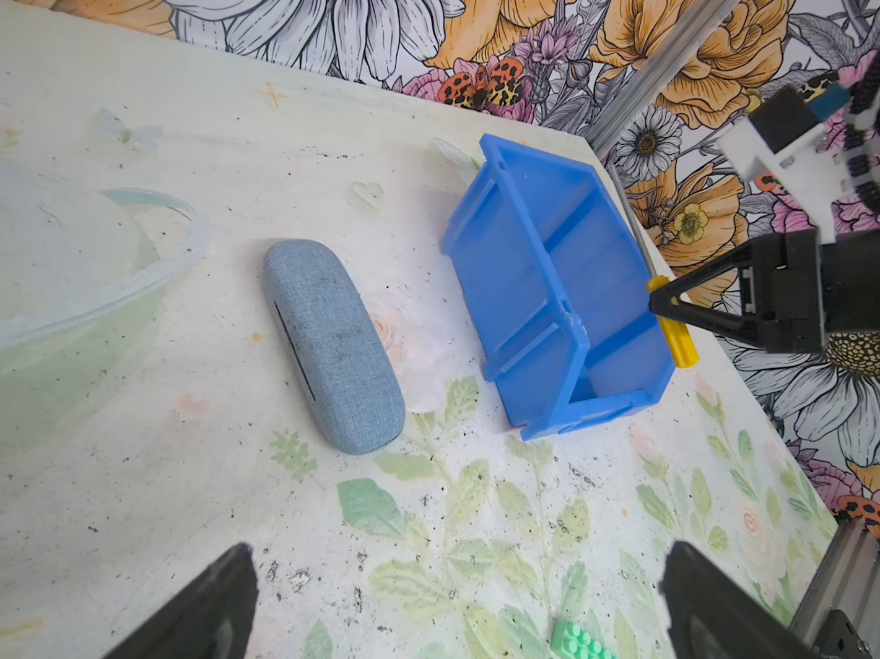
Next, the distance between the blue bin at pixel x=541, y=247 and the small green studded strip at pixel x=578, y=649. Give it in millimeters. Estimated: 271 millimeters.
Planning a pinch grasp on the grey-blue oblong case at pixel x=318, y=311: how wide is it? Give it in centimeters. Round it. It's about 6 centimeters across.
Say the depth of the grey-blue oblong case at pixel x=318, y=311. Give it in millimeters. Depth: 291 millimeters.
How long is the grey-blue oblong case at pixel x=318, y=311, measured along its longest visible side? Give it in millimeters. I'd guess 160 millimeters.
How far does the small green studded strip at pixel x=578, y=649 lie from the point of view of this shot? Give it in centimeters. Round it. 29 centimeters from the camera.
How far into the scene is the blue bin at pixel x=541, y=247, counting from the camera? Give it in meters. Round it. Estimated at 0.33 meters.
